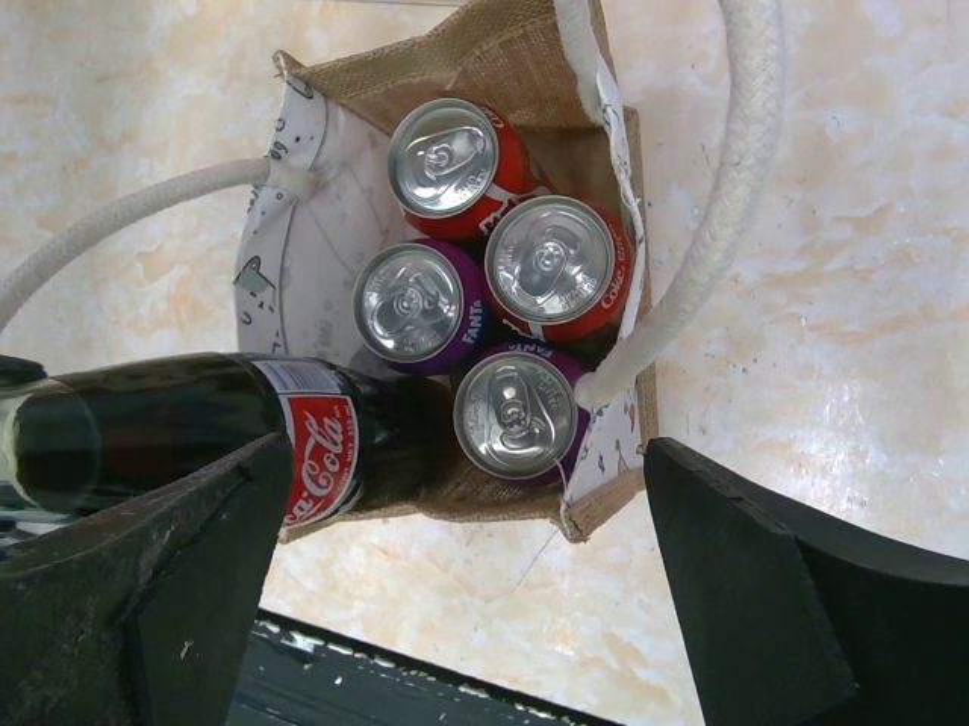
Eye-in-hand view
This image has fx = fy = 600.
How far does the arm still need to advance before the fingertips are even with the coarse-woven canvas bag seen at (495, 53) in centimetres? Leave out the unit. 18
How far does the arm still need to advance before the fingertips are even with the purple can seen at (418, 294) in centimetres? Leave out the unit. 12
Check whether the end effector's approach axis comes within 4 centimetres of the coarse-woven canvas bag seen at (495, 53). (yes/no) Yes.
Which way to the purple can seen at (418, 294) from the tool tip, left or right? left
